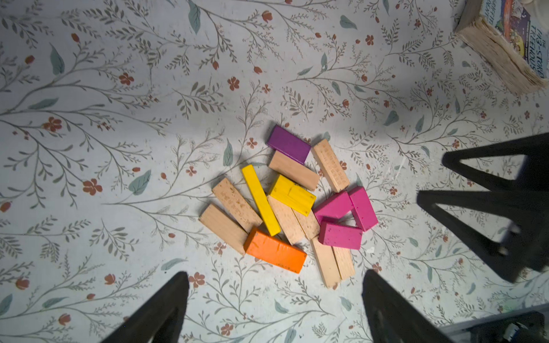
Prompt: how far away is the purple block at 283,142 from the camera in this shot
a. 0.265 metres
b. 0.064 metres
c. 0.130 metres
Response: a.

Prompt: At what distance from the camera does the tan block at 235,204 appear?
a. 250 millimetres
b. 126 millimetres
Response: a.

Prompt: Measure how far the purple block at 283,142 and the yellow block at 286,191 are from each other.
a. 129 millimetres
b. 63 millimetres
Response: b.

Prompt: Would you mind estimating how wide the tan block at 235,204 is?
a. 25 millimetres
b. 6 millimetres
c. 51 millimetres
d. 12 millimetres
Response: a.

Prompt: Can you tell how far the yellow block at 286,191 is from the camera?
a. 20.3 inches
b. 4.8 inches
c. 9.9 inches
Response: c.

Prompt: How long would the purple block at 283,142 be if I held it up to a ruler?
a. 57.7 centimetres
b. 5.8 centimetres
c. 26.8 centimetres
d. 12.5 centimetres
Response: b.

